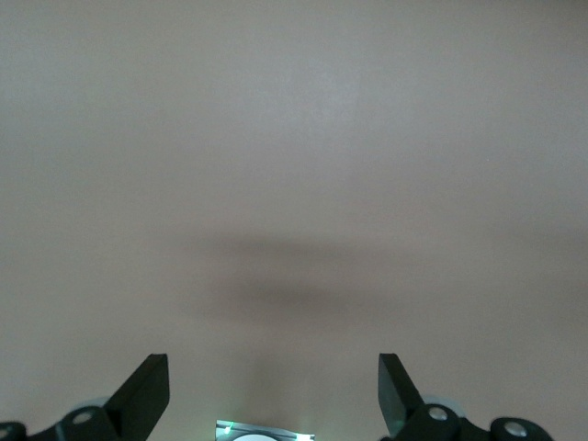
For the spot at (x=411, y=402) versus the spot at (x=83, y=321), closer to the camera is the spot at (x=411, y=402).
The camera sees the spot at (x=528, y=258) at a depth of 59.8 cm.
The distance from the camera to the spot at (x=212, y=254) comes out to 63.2 cm.
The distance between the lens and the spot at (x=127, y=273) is 65.0 cm.
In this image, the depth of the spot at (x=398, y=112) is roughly 56.8 cm.
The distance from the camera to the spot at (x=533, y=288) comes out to 60.7 cm.
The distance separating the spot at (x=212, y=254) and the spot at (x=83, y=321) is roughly 29.3 cm.
